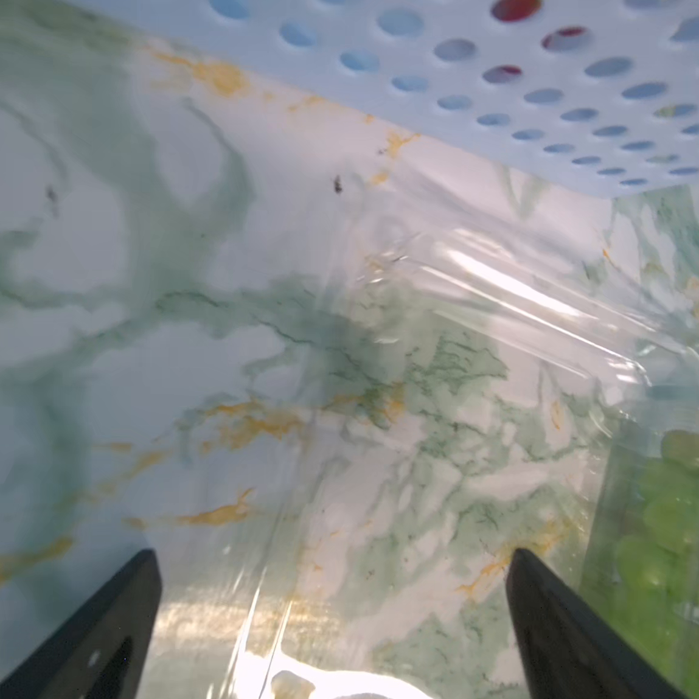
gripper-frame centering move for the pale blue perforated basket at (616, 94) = right by 6.9 centimeters / up by 9.3 centimeters
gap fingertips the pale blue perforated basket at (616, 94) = 12.6 centimeters
